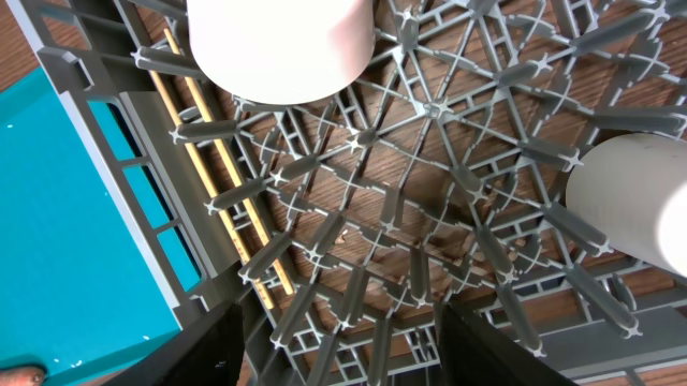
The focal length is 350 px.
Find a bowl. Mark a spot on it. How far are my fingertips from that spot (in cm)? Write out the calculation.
Where the fingertips would meet: at (339, 319), depth ≈ 9.5 cm
Bowl: at (278, 43), depth ≈ 17.0 cm
Forward = object depth − fingertip depth = 17.0 − 9.5 = 7.5 cm
Right of the fingertips ≈ -3.0 cm
Down from the fingertips ≈ -10.8 cm
Straight-line distance = √(forward² + right² + down²) = √(7.5² + (-3.0)² + (-10.8)²) = 13.5 cm
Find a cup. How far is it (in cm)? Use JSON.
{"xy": [633, 204], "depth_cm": 18.1}
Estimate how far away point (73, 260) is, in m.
0.378
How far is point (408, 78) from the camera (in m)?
0.262
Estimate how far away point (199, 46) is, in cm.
19.6
